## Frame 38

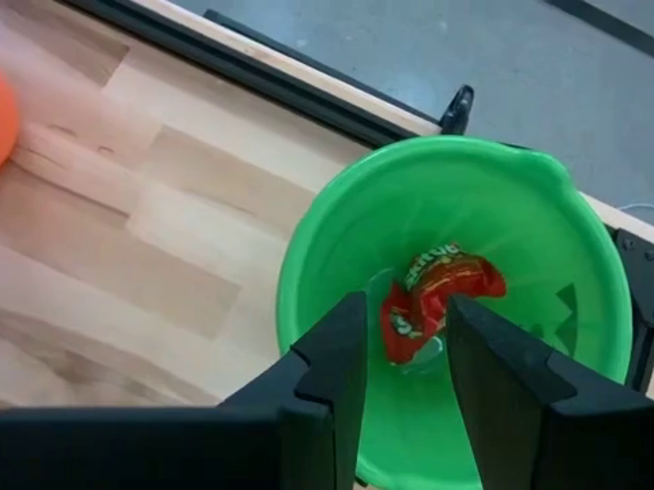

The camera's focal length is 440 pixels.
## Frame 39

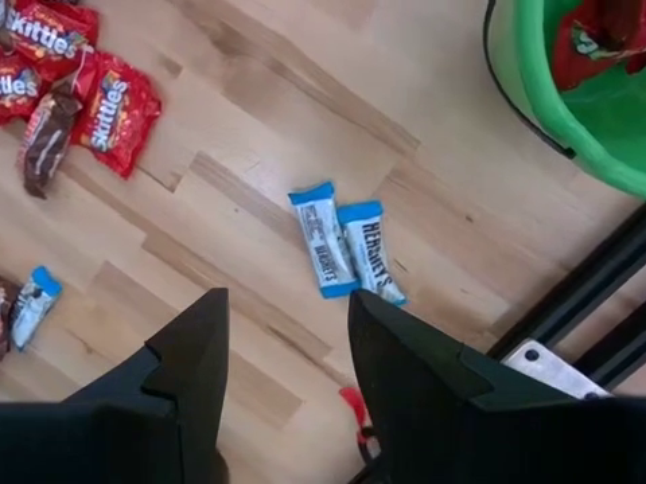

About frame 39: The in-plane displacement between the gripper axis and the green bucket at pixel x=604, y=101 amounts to 213 mm right and 41 mm up.
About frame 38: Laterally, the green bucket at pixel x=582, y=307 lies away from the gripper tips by 99 mm right.
